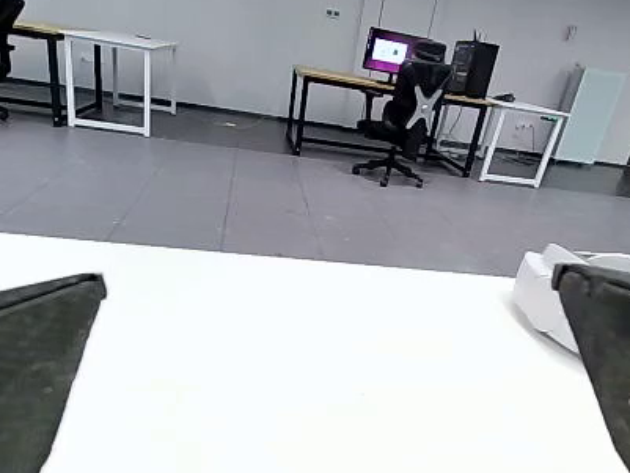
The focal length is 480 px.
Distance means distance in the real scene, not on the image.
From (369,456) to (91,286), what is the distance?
0.752 feet

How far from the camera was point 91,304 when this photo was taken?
3.70 inches

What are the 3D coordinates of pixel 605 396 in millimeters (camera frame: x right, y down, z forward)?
(50, 28, 79)

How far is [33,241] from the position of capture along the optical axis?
0.445 m

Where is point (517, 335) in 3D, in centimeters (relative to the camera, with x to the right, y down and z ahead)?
(17.7, 8.7, 40.7)

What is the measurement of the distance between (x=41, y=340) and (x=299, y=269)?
380mm

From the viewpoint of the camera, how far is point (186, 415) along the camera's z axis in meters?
0.287

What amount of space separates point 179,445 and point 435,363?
0.625 ft

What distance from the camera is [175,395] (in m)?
0.301

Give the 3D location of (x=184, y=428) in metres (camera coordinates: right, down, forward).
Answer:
(-0.074, 0.109, 0.279)

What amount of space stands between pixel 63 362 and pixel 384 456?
23.4cm

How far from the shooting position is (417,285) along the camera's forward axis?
0.461 meters

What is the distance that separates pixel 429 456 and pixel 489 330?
0.535 ft

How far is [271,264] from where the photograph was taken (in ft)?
1.510

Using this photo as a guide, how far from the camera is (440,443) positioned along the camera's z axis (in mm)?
289

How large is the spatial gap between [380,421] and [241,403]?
8.9 centimetres

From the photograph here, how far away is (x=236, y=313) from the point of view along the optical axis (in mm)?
385

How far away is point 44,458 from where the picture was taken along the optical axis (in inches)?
3.25
